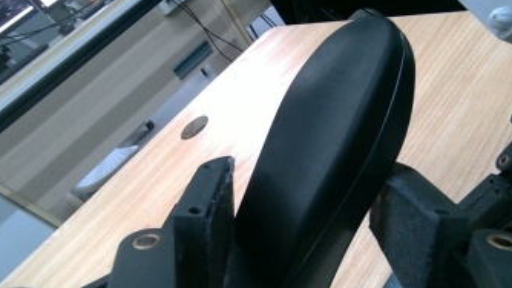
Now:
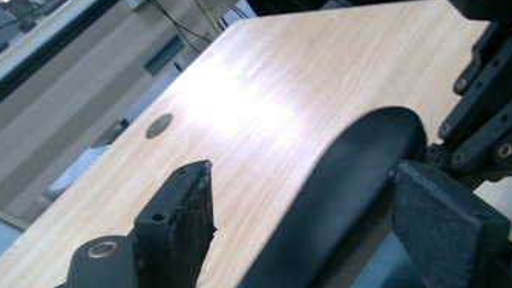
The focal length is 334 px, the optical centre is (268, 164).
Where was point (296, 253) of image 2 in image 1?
moved
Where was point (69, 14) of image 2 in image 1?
[106, 18]
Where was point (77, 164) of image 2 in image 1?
[103, 163]
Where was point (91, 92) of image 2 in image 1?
[121, 94]
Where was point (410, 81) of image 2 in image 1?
[455, 91]
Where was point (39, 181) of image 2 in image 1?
[68, 178]
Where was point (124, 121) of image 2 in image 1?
[150, 123]
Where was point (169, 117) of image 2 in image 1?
[204, 119]
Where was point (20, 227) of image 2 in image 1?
[49, 221]
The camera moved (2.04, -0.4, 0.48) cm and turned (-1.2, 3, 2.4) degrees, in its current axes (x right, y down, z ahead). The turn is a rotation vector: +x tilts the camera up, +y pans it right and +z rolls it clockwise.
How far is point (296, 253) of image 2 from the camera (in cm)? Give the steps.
Same point in image 1: it moved, so can't triangulate
Estimated depth ≈ 11.6 cm
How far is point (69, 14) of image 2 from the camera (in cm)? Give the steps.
Same point in image 1: (106, 18)
Lens distortion: small
Corrected for the turn = (106, 18) rotated by (1.2, -3, -2.4) degrees = (76, 13)
Parallax in x = 76 - 69 = 7 px, too small to triangulate
Estimated depth ≈ 108.6 cm
